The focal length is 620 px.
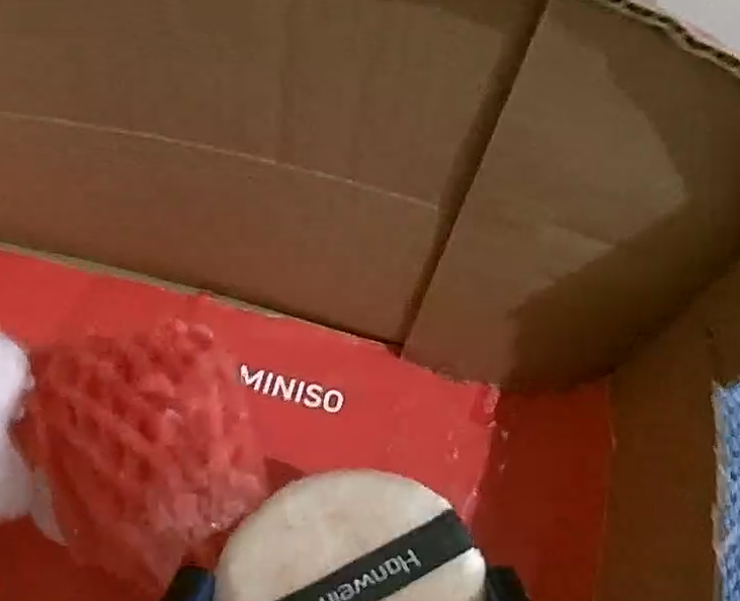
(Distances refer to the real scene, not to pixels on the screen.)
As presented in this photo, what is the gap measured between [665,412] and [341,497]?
0.091m

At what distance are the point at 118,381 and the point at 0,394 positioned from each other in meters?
0.034

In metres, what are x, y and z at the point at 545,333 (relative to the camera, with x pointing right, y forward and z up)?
(0.052, 0.179, -0.009)

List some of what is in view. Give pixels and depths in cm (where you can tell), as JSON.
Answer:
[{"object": "box", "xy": [547, 127], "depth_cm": 12.5}, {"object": "red mesh ball", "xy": [152, 451]}]

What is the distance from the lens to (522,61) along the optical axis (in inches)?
4.51

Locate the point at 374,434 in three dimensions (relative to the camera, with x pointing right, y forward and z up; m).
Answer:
(0.001, 0.192, -0.042)

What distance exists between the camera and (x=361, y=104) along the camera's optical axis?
133mm

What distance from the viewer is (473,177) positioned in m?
0.143

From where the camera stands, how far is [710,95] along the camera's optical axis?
0.106 meters

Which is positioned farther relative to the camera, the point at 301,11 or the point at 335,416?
the point at 335,416

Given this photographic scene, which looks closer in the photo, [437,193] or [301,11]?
[301,11]

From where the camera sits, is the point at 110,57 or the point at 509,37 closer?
the point at 509,37

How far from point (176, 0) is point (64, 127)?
58 millimetres

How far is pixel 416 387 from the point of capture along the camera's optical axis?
203mm

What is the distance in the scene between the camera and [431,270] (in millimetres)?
173

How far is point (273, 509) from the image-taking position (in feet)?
0.396

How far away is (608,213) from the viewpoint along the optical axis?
0.138 m

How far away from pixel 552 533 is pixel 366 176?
0.116 metres
